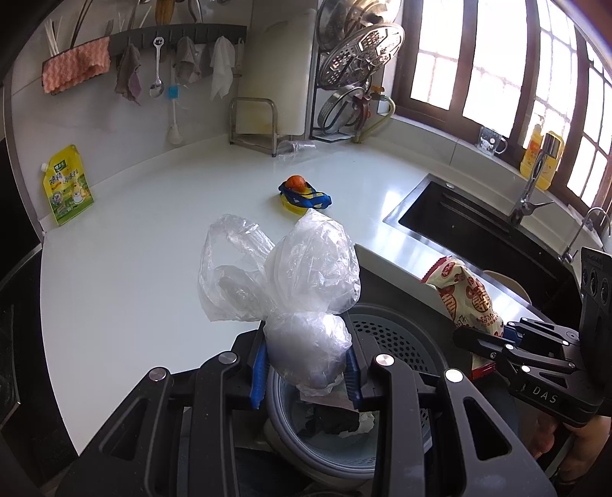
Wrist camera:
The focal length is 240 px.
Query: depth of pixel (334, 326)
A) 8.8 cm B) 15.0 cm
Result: A) 8.8 cm
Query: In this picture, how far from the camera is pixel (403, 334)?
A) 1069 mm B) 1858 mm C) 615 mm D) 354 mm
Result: D) 354 mm
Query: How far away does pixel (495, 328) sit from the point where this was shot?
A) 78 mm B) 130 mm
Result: B) 130 mm
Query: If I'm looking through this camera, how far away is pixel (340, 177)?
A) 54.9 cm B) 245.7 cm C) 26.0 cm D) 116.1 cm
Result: A) 54.9 cm
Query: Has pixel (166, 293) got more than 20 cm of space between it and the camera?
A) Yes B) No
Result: A) Yes
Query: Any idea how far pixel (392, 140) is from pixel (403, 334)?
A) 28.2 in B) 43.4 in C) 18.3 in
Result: A) 28.2 in
